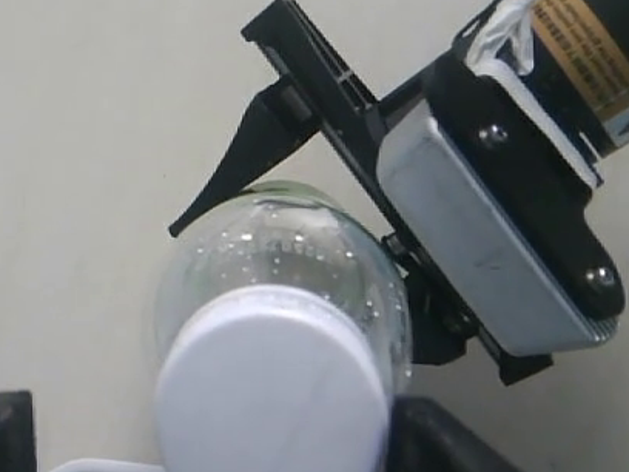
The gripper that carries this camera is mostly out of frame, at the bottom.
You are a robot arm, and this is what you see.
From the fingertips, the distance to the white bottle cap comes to 0.015m.
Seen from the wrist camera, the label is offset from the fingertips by 0.118m right.
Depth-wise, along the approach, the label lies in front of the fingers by 0.136m.
